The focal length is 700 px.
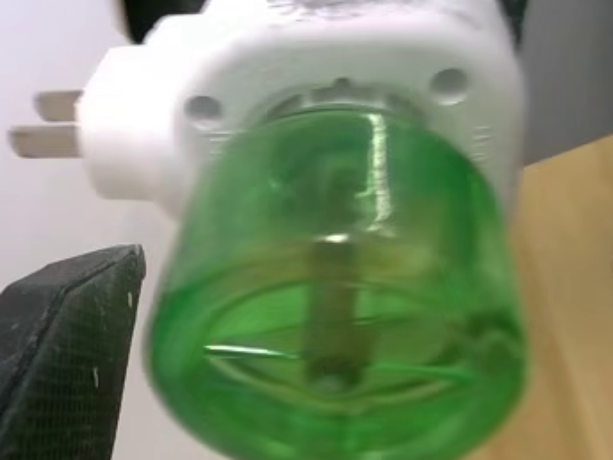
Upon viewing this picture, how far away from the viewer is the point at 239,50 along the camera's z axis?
0.340ft

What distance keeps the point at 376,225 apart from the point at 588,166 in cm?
50.5

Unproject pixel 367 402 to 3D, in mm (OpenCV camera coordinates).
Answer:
(8, 22, 90)

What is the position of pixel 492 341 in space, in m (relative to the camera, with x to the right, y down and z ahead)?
(0.022, 0.013, 0.083)

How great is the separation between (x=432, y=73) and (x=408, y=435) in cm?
5.1

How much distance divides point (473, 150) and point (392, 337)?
0.039 metres

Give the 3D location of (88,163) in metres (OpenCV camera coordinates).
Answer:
(-0.037, -0.011, 0.121)

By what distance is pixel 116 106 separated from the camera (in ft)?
0.384

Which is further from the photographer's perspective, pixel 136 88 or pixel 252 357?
pixel 136 88

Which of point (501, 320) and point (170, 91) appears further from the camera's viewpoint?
point (170, 91)

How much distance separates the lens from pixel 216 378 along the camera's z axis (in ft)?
0.284

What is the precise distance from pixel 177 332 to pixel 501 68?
2.36 inches

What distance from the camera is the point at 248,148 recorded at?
101 millimetres

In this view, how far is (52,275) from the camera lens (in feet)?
0.284

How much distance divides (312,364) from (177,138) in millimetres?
45

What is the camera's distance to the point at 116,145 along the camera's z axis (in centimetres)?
11.7

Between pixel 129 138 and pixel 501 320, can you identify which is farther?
pixel 129 138

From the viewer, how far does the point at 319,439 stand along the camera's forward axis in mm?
92

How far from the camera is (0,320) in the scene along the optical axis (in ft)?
0.246

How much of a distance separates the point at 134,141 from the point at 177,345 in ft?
0.144

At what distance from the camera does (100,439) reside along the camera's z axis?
0.085 metres
